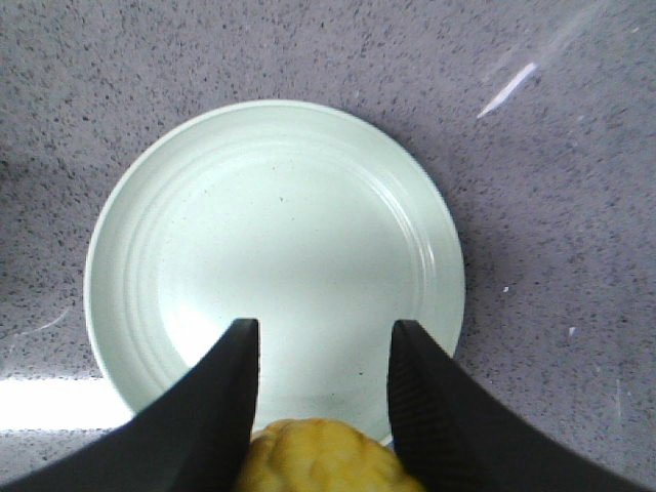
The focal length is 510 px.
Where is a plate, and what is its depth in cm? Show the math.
Pixel: (278, 205)
Endpoints: (91, 246), (463, 283)
Size in the image = √((463 - 91)² + (283 - 246)²) = 374 px
Real size ≈ 19.7 cm
Depth = focal length · real size / size in the image = 510 · 19.7 / 374 = 26.9 cm
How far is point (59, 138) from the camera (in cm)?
29.2
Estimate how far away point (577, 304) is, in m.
0.318
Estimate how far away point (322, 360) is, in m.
0.288
